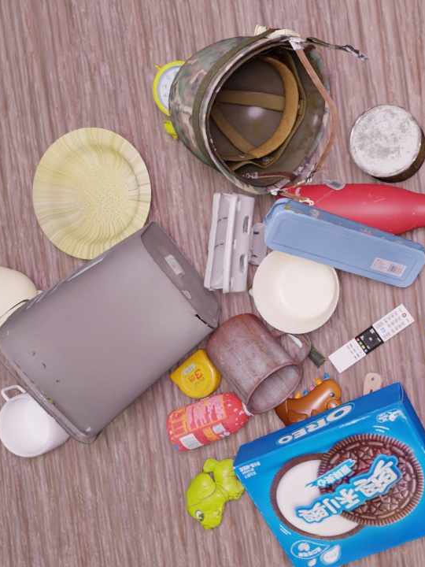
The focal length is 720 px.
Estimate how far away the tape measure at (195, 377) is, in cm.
101.7
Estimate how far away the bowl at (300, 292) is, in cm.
95.8
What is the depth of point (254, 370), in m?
0.907
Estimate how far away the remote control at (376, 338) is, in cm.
96.5
